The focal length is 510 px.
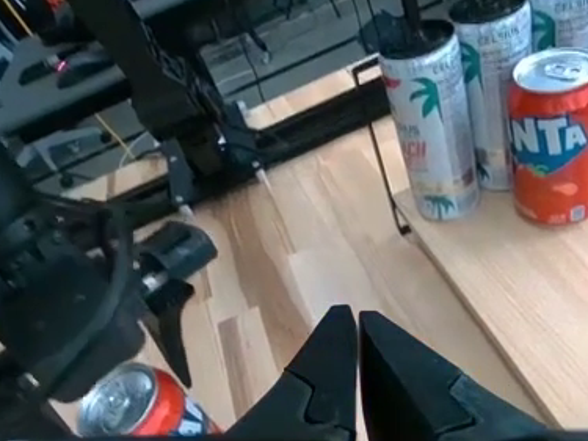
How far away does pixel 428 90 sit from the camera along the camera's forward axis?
35.2 centimetres

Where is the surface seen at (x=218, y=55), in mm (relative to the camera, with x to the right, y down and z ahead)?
(-500, -1104, 3482)

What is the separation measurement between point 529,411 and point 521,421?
32.6cm

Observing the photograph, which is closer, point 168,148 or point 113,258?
point 113,258

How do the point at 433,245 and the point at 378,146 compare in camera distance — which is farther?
the point at 378,146

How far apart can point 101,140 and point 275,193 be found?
2.70 m

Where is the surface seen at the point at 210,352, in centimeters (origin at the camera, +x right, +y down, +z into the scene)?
(-7.8, 12.4, 47.9)

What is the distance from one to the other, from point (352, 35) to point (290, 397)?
3.17 m

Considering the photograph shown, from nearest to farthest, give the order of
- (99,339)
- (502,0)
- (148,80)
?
(99,339), (502,0), (148,80)

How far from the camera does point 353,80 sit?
2.549 feet

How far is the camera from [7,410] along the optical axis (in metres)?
0.26

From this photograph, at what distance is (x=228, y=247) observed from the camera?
58.7 centimetres

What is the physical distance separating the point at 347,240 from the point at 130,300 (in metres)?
0.32

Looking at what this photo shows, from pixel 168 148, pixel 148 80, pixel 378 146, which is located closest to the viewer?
pixel 148 80

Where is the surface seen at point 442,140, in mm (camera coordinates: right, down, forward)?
(112, -60, 379)

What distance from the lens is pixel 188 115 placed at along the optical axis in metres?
0.59

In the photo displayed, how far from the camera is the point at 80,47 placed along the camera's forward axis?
1.17 meters

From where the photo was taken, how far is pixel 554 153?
1.110 ft

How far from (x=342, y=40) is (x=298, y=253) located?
270.6 cm

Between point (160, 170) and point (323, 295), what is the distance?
399 millimetres

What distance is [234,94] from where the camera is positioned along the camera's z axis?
2929 mm

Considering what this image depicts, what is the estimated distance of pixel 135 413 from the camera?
300 millimetres
